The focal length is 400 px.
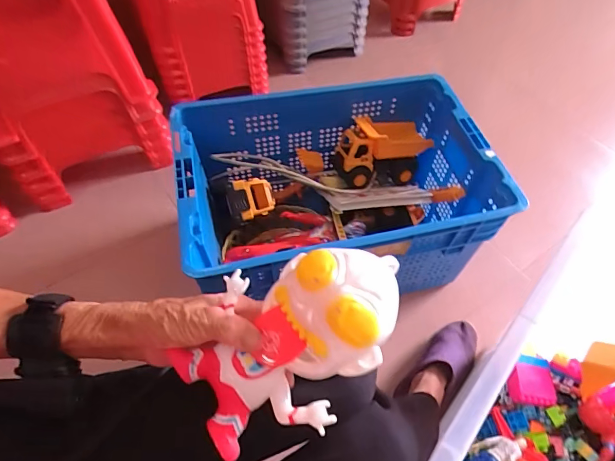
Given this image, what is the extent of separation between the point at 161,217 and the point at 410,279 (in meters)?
0.639

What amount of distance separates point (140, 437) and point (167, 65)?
36.64 inches

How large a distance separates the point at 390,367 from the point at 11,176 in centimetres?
91.4

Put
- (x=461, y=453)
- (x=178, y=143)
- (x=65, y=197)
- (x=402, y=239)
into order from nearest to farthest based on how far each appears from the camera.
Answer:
(x=461, y=453) < (x=402, y=239) < (x=178, y=143) < (x=65, y=197)

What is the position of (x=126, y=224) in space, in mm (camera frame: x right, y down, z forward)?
(-456, -13, 1054)

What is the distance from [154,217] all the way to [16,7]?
48.4cm

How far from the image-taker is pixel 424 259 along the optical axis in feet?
2.523

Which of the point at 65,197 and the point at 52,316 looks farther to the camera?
the point at 65,197

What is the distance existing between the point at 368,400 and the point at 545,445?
477mm

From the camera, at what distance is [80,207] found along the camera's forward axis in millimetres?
1057

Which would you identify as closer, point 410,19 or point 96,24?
point 96,24

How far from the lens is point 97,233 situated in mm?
1058

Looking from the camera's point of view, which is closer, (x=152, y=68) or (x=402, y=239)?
(x=402, y=239)

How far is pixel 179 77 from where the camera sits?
1070 millimetres

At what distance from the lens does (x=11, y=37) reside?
0.750m

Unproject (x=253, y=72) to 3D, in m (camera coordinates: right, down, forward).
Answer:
(-0.147, -0.446, 1.152)

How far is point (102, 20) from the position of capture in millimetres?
795

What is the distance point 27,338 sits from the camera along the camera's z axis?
1.075ft

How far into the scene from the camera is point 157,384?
36.3 centimetres

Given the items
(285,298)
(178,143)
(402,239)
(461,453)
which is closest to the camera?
(285,298)

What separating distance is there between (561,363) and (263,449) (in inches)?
24.36

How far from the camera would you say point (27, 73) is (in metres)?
0.788

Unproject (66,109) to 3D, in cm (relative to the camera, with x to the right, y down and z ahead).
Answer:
(-49.0, -24.8, 86.6)
